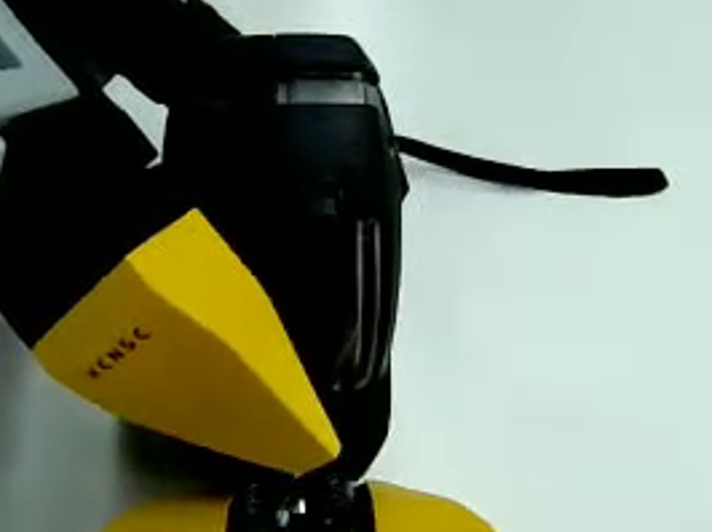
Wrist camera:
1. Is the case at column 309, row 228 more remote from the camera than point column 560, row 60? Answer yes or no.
no
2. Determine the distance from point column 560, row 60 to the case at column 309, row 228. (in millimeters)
272 millimeters
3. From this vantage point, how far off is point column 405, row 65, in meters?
0.282 meters
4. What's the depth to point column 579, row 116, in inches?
10.4 inches
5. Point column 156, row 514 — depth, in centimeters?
8.9 centimeters
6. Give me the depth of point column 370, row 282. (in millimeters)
101 millimeters
